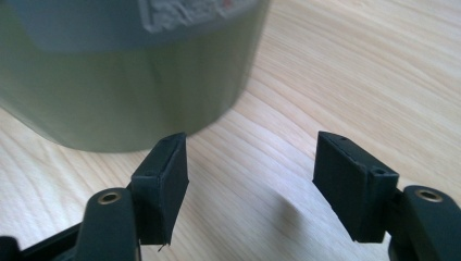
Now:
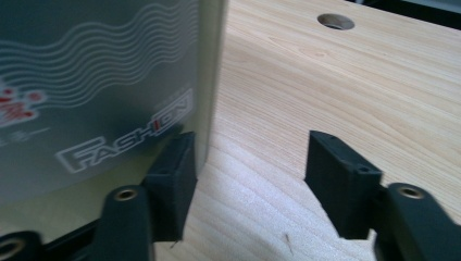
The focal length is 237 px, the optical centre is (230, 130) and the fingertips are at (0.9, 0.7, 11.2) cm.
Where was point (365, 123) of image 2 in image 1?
[400, 69]
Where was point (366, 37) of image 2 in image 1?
out of view
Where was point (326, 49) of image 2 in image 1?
[365, 0]
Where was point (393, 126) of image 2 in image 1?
[429, 73]
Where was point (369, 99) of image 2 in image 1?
[406, 48]
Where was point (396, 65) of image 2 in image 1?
[439, 19]
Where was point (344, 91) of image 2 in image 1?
[379, 38]
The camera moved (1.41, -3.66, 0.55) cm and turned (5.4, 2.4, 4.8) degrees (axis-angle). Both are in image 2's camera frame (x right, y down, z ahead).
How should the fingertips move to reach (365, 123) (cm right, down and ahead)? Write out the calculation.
Match in image 1: (400, 69)
Lens distortion: small
Without the rotation = (400, 69) rotated by (-5.4, -2.4, -4.8) degrees = (378, 81)
Parallax in y = 81 - 123 = -42 px
Pixels from centre = 81 - 130 = -49 px
Depth = (focal length · move down - pixels from centre · move ahead) / parallax = (237 · (-3.66) - (-49) · 0.55) / (-42) = (-867.42 - (-26.95)) / (-42) = -840.47 / (-42) = 20.0 cm
Right of the camera = (x - centre x) · depth / focal length = (365 - 230) · 20.0 / 237 = 11.4 cm
Down from the camera = (y - centre y) · depth / focal length = (123 - 130) · 20.0 / 237 = -0.6 cm
Offset = (right, down, depth) - fingertips = (11.4, -0.6, 20.0) - (0.9, 0.7, 11.2) = (10.5, -1.3, 8.8) cm
Would the fingertips close on that exact spot? no
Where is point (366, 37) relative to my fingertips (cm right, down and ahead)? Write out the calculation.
Match in image 1: out of view, so can't triangulate
Estimated depth ≈ 29.1 cm
Right of the camera ≈ 17.0 cm
Down from the camera ≈ -11.5 cm
Offset = (right, down, depth) - fingertips = (17.0, -11.5, 29.1) - (0.9, 0.7, 11.2) = (16.1, -12.2, 17.9) cm
Would the fingertips close on that exact spot? no
